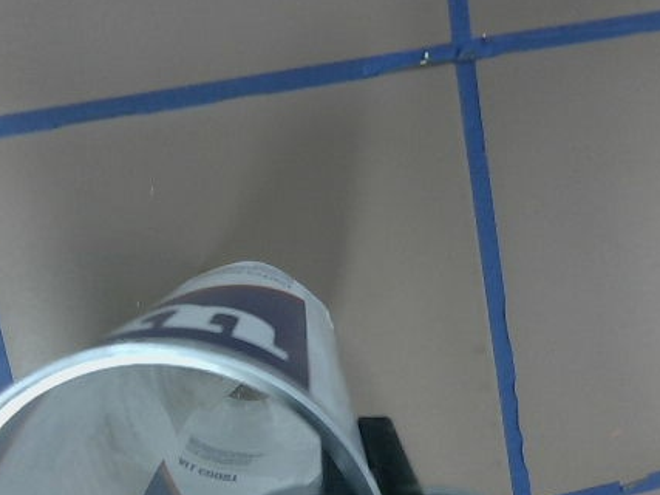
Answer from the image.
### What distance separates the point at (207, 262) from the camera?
0.337 m

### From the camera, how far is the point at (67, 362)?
0.142 m

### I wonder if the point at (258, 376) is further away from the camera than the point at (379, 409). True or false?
false

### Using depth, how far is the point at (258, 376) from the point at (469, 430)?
0.259 m

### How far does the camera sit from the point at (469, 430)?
0.366 m

